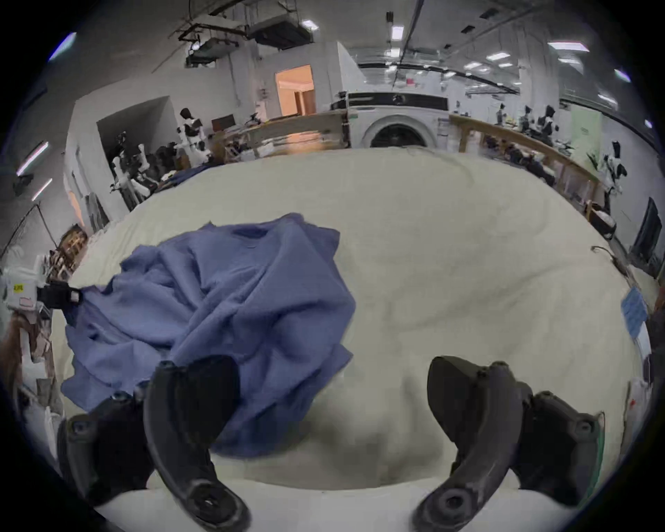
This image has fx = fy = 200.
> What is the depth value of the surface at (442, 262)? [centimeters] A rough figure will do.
Roughly 20 cm
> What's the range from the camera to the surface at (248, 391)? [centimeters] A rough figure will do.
Roughly 9 cm
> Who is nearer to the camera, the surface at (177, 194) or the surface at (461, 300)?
The surface at (461, 300)
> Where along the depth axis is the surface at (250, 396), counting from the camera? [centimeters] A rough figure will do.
Roughly 9 cm
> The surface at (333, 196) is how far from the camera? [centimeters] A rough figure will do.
Roughly 34 cm
